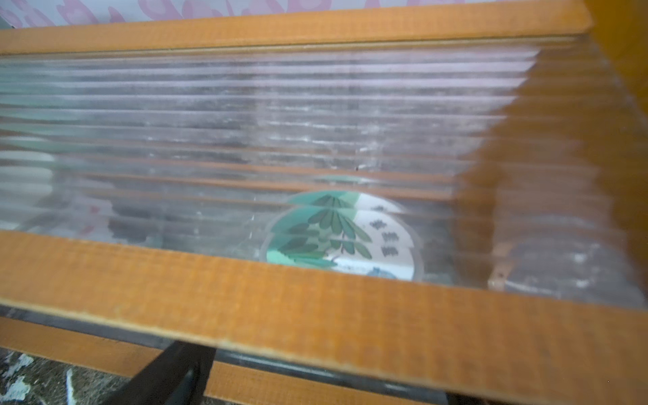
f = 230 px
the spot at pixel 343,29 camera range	0.11m
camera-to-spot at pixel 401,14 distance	0.11m
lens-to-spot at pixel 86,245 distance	0.07m
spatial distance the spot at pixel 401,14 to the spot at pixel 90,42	0.18m
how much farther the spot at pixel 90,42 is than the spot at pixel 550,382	0.09m
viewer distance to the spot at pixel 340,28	0.12m
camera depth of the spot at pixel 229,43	0.12m
